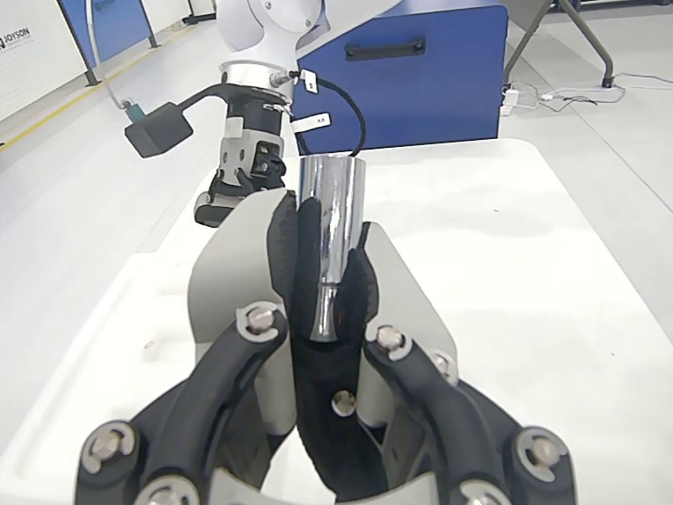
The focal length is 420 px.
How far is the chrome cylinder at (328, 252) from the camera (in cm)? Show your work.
Real size: about 5.6 cm
Opposite edges: (325, 341), (333, 153)
Size in the image = sqrt((333 - 325)^2 + (341 - 153)^2) = 188 px
Depth = focal length * real size / size in the image = 420 * 5.6 / 188 = 12.5 cm
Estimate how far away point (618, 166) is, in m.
1.73
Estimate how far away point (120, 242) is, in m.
1.79
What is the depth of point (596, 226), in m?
1.46
